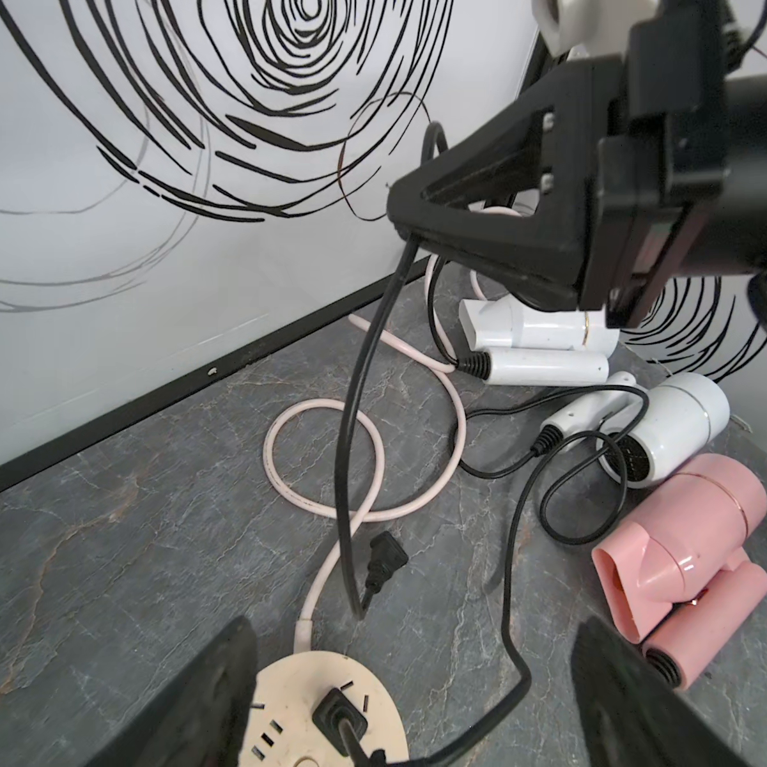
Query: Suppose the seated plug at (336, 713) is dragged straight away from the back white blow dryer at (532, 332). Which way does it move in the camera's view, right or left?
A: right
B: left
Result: B
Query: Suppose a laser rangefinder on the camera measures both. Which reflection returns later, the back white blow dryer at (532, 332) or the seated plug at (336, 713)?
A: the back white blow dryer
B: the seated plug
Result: A
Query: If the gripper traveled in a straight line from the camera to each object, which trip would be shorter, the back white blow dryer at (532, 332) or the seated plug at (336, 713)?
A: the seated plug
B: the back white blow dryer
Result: A
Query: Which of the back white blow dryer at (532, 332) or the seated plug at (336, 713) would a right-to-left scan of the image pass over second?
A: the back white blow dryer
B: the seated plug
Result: B
